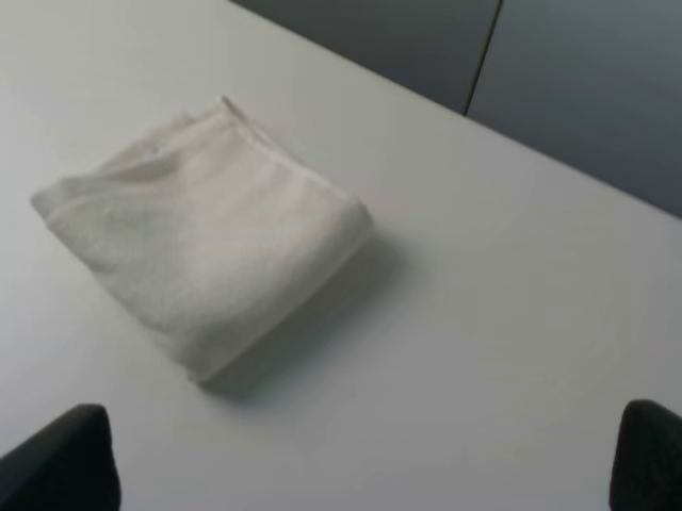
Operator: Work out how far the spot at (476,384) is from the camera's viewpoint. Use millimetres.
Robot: 440 mm
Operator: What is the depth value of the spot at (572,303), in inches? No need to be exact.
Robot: 18 in
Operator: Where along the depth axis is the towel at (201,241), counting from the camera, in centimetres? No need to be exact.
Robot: 43 cm
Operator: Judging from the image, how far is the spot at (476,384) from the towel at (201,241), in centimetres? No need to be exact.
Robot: 21 cm
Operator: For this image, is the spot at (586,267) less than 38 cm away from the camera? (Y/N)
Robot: N
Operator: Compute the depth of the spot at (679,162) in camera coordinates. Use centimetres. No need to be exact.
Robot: 62 cm
